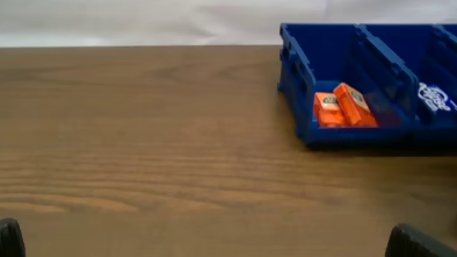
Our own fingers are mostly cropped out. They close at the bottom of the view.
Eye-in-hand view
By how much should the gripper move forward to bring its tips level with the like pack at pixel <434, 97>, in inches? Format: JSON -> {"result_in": 12.6}
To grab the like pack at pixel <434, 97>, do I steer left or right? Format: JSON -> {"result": "right"}
